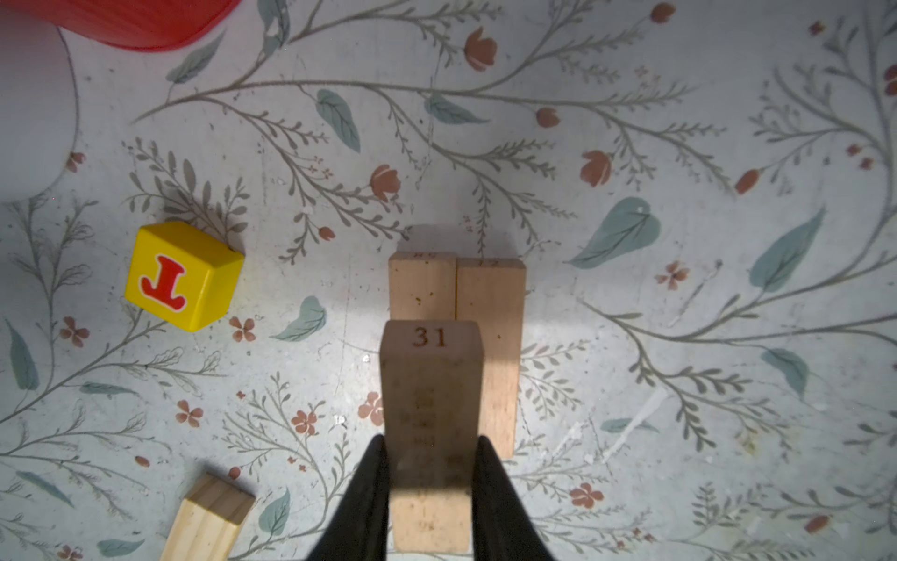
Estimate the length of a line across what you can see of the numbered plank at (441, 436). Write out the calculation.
True span ≈ 2.4 cm
Endpoints: (385, 436), (477, 436)
Apparent span = 477 - 385 = 92 px
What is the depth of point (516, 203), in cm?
11.9
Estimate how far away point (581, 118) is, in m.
0.110
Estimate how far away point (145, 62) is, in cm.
11.7
